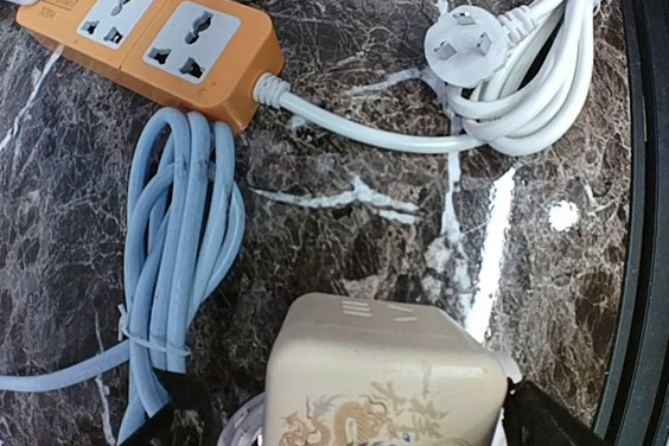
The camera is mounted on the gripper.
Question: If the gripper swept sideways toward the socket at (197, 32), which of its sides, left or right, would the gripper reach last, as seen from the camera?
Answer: left

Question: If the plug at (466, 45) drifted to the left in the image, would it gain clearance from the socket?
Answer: no

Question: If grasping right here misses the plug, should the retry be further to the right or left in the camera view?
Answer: right

